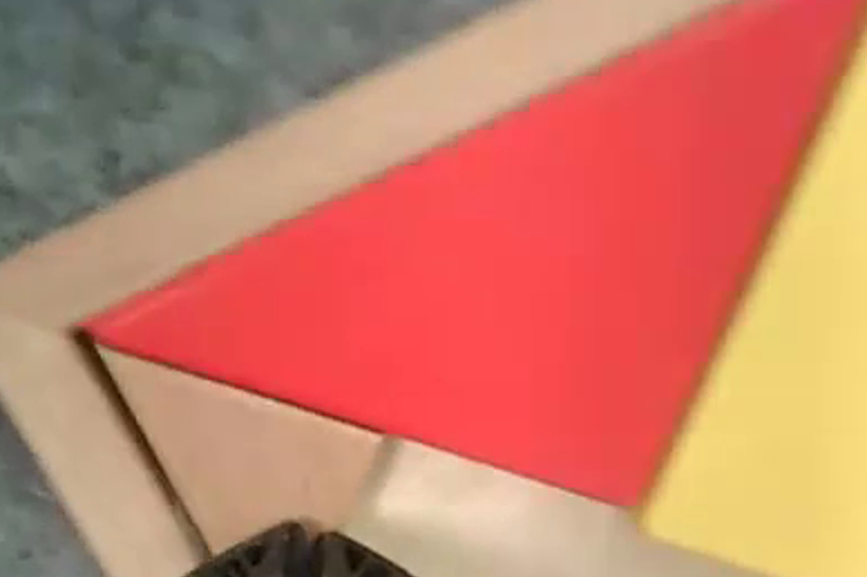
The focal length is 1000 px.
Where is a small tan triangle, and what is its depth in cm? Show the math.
Location: (253, 464)
Endpoints: (197, 527), (241, 393)
Span in the image = sqrt((241 - 197)^2 + (527 - 393)^2) = 141 px
Physical span: about 1.8 cm
Depth = focal length * physical span / span in the image = 1000 * 1.8 / 141 = 12.8 cm
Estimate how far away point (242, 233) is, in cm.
11.3
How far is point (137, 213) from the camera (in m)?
0.111
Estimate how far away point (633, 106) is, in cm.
11.3
